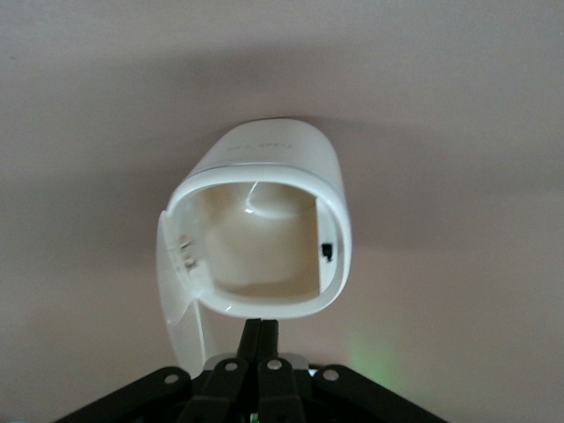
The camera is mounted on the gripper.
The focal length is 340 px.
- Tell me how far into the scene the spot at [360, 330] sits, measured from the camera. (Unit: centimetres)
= 47.8
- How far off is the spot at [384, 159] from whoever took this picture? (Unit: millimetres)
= 338
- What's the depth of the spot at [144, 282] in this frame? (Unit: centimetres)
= 46.7
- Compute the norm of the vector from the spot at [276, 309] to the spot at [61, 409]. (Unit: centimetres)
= 70.0
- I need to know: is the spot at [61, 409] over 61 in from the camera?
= no
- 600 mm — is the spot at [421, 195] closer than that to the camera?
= yes
